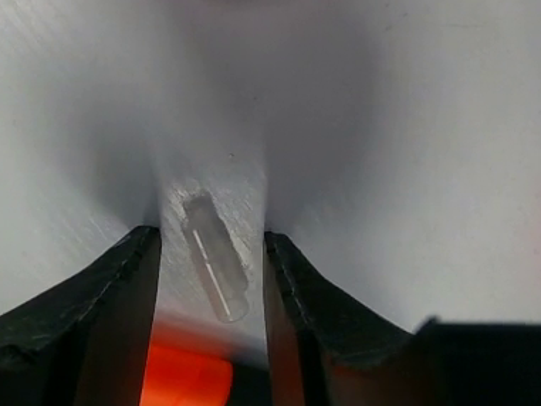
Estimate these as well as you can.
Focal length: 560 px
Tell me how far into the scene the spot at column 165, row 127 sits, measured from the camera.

That's 0.132 m.

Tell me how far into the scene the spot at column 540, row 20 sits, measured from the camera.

That's 0.125 m.

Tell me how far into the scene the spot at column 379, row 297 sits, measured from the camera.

That's 0.167 m.

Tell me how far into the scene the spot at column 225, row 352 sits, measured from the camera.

That's 0.176 m.

